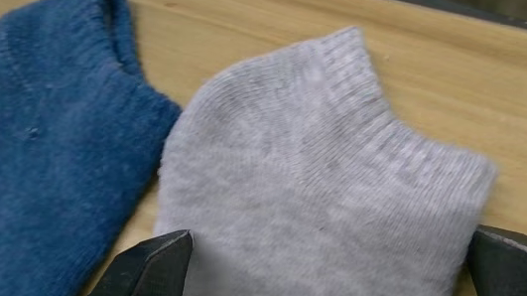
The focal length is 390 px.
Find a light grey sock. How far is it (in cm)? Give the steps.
Position in the image: (331, 219)
Edge pixels: (156, 229), (468, 240)
Span in pixels = sqrt((468 - 156)**2 + (240 - 229)**2) = 312 px
Physical span ~ 8.0 cm
Distance = focal length * physical span / span in pixels = 390 * 8.0 / 312 = 10.0 cm
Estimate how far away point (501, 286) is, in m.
0.080
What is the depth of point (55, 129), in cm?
12.7
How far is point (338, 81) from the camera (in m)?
0.111
